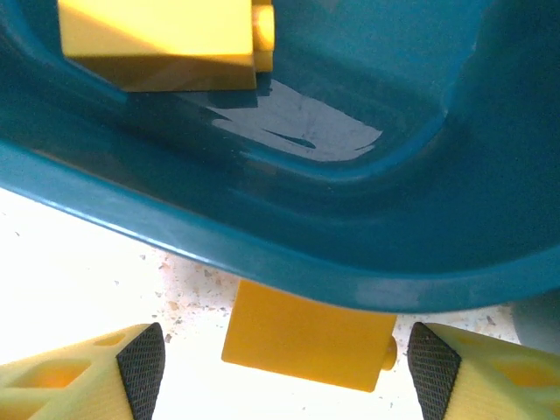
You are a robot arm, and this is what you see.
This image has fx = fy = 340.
In camera coordinates, the yellow lego at [306, 337] has a depth of eight centimetres.
Going straight from the surface at [20, 380] to the yellow lego at [306, 337] covers six centimetres.
Along the camera's viewing axis, the surface at [331, 119] is ten centimetres out.
